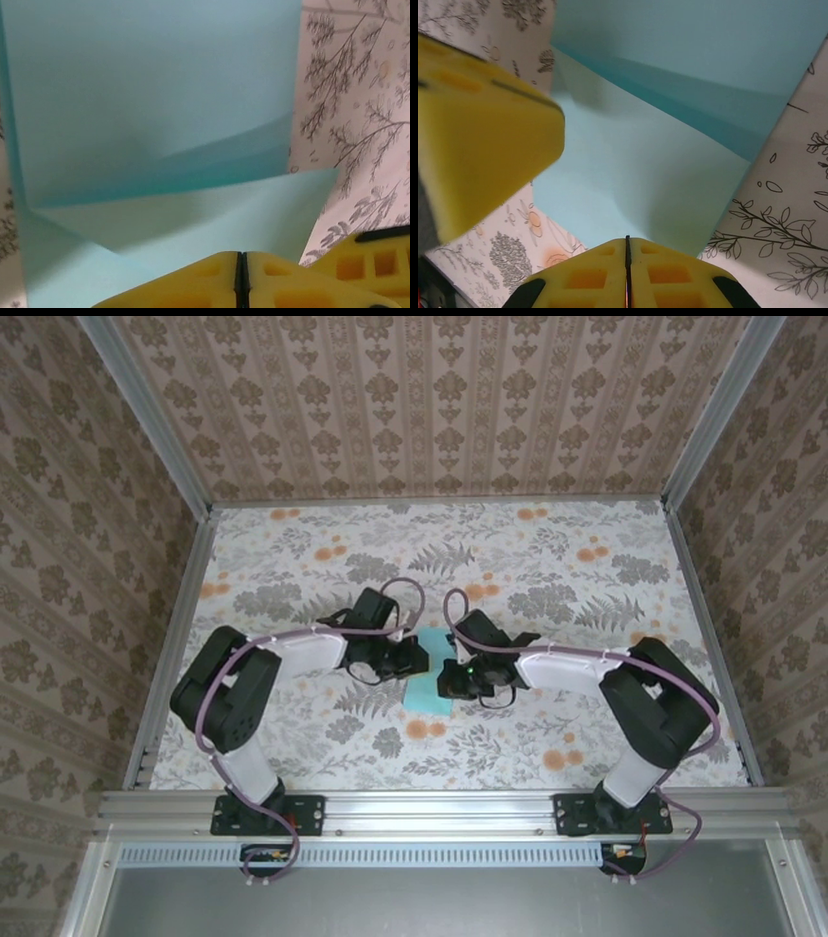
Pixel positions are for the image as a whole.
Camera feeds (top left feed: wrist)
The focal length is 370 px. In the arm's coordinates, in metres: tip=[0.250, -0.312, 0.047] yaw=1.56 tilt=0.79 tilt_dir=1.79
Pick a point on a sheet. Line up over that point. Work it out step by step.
Sheet: pixel (147, 46)
Going straight down, the gripper lands at: (170, 222)
Offset right in the picture ≈ -0.004 m
Offset up in the picture ≈ 0.054 m
Picture right, in the arm's axes = (cos(yaw), sin(yaw)) = (cos(1.56), sin(1.56)) = (0.011, 1.000)
Picture up, in the arm's axes = (-sin(yaw), cos(yaw)) = (-1.000, 0.011)
Move = offset right × picture right + offset up × picture up = -0.004 × (0.011, 1.000) + 0.054 × (-1.000, 0.011) = (-0.054, -0.003) m
Target = tip + move = (0.250, -0.312) + (-0.054, -0.003) = (0.196, -0.315) m
Distance to move = √((-0.054)² + (-0.003)²) = 0.054 m
Already lined up (within 0.02 m)? 0.054 ≥ 0.02, so no
